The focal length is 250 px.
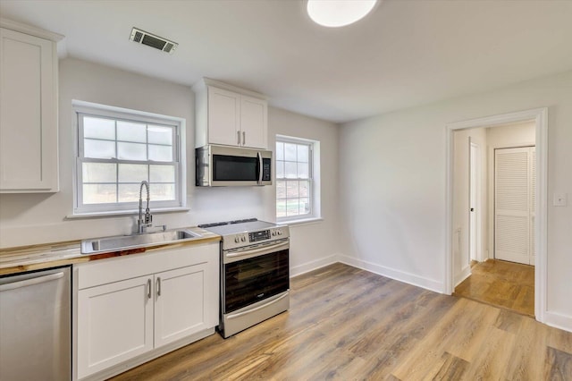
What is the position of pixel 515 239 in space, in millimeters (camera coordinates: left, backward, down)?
(-3810, -4188, 810)

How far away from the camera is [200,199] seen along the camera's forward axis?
280 cm

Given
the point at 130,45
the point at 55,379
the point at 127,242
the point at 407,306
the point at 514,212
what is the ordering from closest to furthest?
the point at 55,379, the point at 130,45, the point at 127,242, the point at 407,306, the point at 514,212

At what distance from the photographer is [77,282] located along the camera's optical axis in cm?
165

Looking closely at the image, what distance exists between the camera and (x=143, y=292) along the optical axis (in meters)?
1.90

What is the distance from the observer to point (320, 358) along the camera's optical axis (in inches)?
79.3

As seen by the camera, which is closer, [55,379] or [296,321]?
[55,379]

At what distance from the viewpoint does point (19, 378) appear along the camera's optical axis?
57.0 inches

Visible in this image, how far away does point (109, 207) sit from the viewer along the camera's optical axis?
7.66ft

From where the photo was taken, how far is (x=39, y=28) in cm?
169

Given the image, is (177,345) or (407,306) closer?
(177,345)

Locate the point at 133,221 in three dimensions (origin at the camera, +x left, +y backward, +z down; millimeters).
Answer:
(1439, -2379, 291)

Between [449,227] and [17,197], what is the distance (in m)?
4.23

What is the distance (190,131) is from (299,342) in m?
2.34

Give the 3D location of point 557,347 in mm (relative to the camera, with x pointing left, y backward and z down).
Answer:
(-2277, -2115, 1317)

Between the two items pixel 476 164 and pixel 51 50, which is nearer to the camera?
pixel 51 50

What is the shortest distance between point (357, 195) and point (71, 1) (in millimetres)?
3783

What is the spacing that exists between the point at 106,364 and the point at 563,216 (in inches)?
159

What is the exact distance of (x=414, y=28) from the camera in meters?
1.68

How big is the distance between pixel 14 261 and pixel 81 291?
1.34ft

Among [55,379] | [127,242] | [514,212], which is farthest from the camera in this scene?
[514,212]

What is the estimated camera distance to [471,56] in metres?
2.05

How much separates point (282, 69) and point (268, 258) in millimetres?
1833
